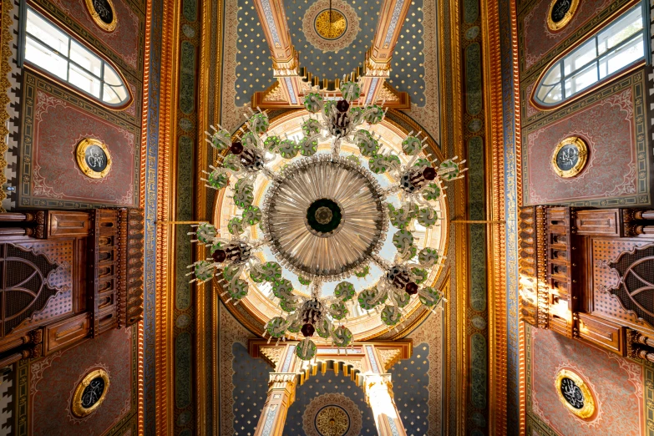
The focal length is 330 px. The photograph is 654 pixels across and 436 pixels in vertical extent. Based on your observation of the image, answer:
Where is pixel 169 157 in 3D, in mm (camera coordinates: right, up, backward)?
(-3545, 1367, -7465)

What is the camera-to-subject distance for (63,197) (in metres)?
5.26

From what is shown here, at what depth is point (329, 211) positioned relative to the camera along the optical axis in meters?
4.51

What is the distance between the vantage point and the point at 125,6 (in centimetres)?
636

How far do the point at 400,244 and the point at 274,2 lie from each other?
166 inches

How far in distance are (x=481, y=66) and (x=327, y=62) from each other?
3.60 meters

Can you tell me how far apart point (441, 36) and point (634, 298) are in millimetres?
6450

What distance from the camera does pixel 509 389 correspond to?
756 centimetres

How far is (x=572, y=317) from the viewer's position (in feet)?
18.3

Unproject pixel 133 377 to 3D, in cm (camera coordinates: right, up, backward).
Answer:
(-398, -327, -679)

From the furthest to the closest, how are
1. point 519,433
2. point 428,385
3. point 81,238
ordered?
point 428,385
point 519,433
point 81,238

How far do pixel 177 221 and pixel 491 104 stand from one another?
7.58 meters

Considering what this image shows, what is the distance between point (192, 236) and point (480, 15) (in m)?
8.47

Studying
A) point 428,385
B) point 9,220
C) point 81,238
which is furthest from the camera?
point 428,385

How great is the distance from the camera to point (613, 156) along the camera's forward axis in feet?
16.5

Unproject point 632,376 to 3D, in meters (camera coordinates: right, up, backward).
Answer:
(4.57, -2.37, -4.94)

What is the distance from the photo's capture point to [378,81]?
700cm

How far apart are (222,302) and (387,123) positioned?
20.1ft

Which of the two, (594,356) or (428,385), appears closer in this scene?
(594,356)

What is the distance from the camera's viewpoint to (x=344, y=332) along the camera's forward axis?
450cm

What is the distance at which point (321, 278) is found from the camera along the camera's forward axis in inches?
185

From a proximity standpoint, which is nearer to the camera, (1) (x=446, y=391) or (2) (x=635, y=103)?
(2) (x=635, y=103)

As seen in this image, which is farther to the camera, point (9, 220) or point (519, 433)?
point (519, 433)
